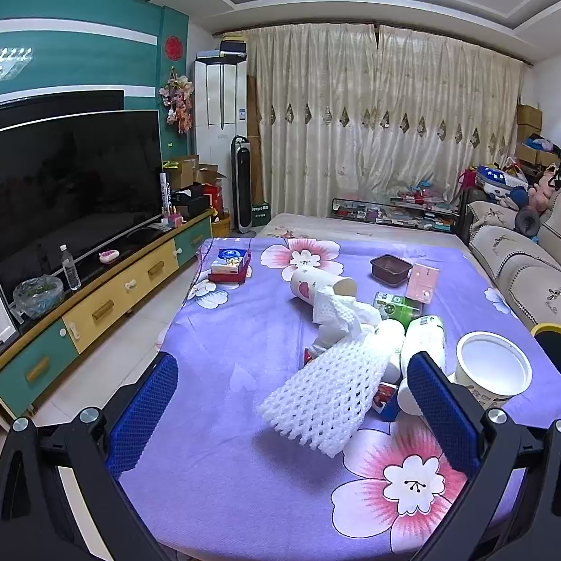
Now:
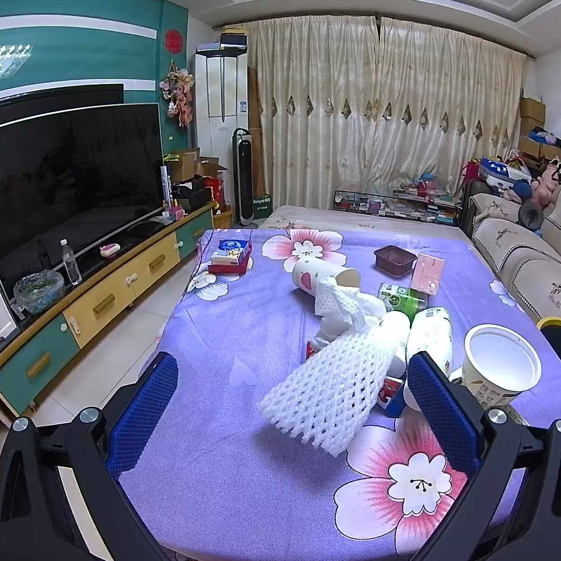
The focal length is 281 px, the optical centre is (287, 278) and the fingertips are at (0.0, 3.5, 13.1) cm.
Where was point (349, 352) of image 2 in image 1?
[346, 359]
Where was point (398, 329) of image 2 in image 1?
[393, 337]
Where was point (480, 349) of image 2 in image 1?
[473, 356]
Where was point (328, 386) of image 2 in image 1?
[325, 391]
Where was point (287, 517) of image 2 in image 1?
[287, 517]
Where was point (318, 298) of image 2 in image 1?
[316, 306]
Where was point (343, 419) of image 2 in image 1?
[339, 422]
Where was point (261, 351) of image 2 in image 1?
[261, 357]
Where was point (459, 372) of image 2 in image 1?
[452, 378]
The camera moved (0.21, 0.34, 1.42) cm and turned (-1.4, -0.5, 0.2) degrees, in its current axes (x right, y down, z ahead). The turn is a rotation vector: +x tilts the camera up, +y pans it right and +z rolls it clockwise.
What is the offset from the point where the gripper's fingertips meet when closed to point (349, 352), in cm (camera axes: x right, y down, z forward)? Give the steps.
In image 1: (346, 359)
Lens distortion: small
Corrected for the turn = (346, 359) rotated by (1.4, 0.5, -0.2) degrees = (348, 352)
Disparity in x = 348 − 349 = -1 px, too small to triangulate
Depth ≈ 26.9 cm
Right of the camera ≈ 6.3 cm
Down from the camera ≈ 7.4 cm
From the fingertips = (right, down, depth) − fingertips = (6.3, 7.4, 26.9) − (0.0, 3.5, 13.1) = (6.3, 3.9, 13.8) cm
Between the fingers? no
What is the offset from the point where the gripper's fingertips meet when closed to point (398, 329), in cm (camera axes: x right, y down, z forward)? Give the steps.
In image 1: (393, 337)
Lens distortion: small
Corrected for the turn = (393, 337) rotated by (1.4, 0.5, -0.2) degrees = (395, 330)
Disparity in x = 395 − 398 = -3 px, too small to triangulate
Depth ≈ 31.4 cm
Right of the camera ≈ 13.4 cm
Down from the camera ≈ 6.1 cm
From the fingertips = (right, down, depth) − fingertips = (13.4, 6.1, 31.4) − (0.0, 3.5, 13.1) = (13.4, 2.6, 18.3) cm
Between the fingers? no
